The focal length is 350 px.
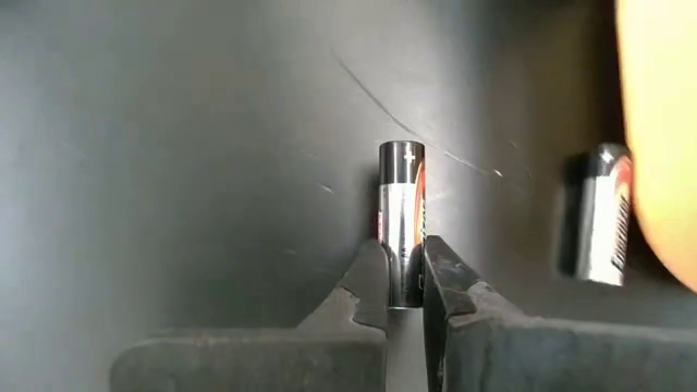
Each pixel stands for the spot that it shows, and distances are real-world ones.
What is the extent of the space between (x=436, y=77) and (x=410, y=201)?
6.2 centimetres

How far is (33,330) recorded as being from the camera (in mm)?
113

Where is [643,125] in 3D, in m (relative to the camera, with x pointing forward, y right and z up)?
(0.132, 0.111, 0.027)

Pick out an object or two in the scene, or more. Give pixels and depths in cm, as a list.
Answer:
- silver battery (400, 212): 10.3 cm

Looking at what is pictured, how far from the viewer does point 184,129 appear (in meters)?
0.129

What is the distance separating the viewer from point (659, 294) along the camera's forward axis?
129 mm

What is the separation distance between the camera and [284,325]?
120 millimetres

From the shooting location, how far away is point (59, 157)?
0.124m

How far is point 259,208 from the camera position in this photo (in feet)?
0.413

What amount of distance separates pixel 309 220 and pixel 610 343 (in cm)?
10.0

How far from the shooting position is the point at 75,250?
119mm

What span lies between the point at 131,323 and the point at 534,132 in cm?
16.0

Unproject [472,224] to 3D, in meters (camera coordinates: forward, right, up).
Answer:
(0.130, 0.045, -0.010)

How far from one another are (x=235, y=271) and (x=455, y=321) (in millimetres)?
84

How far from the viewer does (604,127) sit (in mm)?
139
